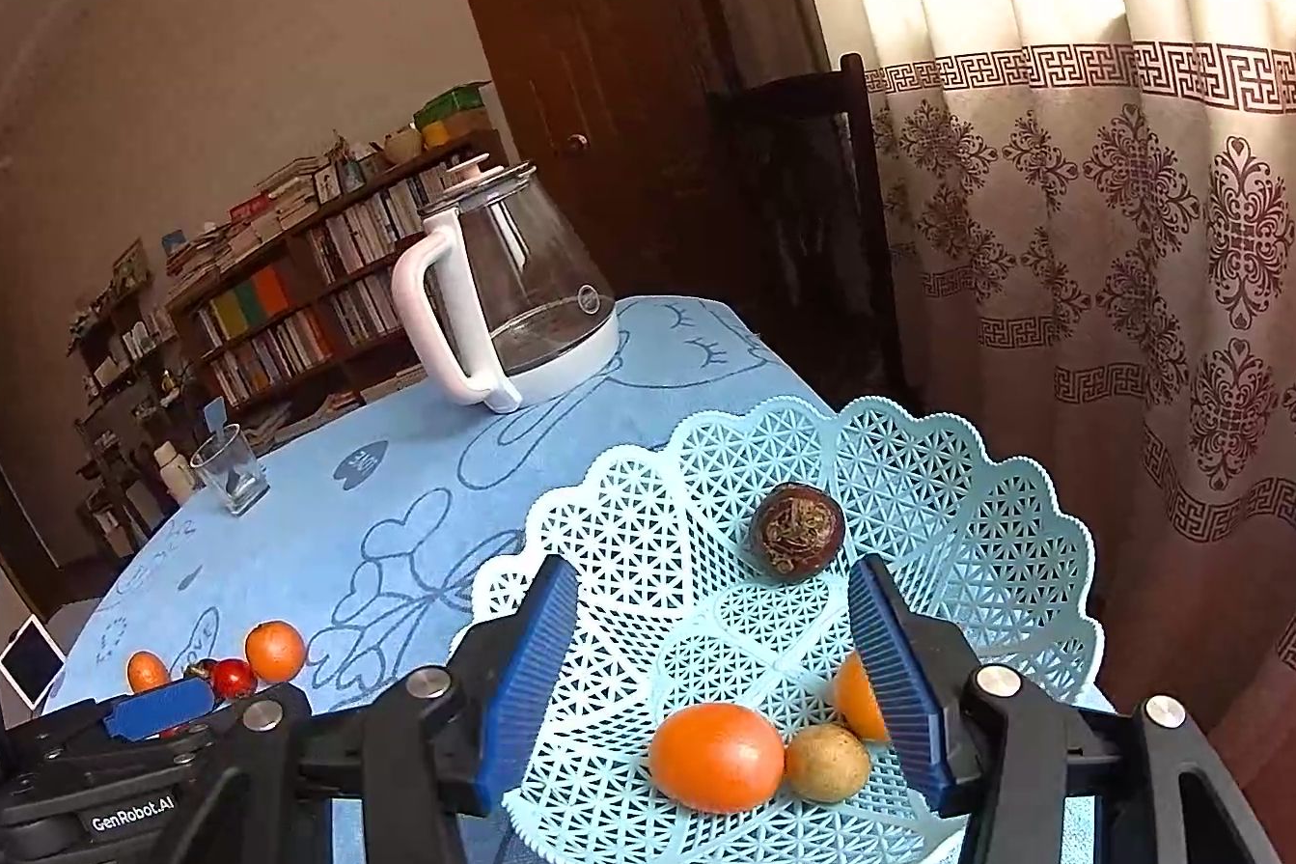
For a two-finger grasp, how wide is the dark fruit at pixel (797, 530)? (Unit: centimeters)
~3.9 centimeters

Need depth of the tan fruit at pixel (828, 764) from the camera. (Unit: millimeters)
~150 millimeters

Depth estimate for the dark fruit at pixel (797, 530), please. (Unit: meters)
~0.236 meters

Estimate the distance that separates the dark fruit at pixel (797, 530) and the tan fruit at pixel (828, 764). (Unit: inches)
~4.0 inches

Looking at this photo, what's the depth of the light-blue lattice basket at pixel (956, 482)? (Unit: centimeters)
~22.4 centimeters

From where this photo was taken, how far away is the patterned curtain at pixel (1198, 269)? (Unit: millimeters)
~374 millimeters

